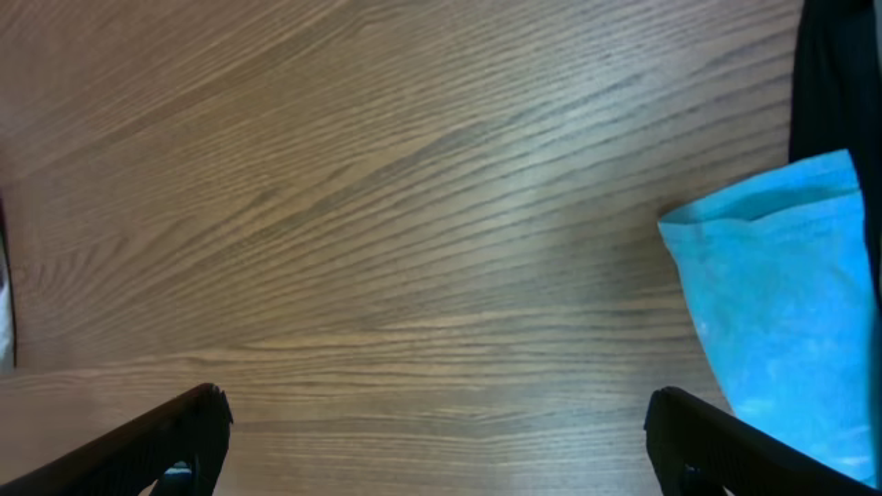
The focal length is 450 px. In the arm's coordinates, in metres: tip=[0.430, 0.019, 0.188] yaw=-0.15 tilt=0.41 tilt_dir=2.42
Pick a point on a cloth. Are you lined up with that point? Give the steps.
Cloth: pixel (764, 241)
Going straight down, the gripper lands at: (549, 241)
Error right in the image: about 0.108 m
Error up in the image: about 0.010 m
Image right, in the arm's axes = (cos(yaw), sin(yaw)) = (cos(-0.15), sin(-0.15)) = (0.989, -0.149)
Image up, in the arm's axes = (-sin(yaw), cos(yaw)) = (0.149, 0.989)
Move = error right * image right + error up * image up = 0.108 * (0.989, -0.149) + 0.010 * (0.149, 0.989) = (0.108, -0.006) m
Goal = tip + move = (0.430, 0.019) + (0.108, -0.006) = (0.538, 0.013) m
Length of the move = sqrt(0.108^2 + (-0.006)^2) = 0.108 m
Lined up (within 0.02 m)? 0.108 >= 0.02, so no
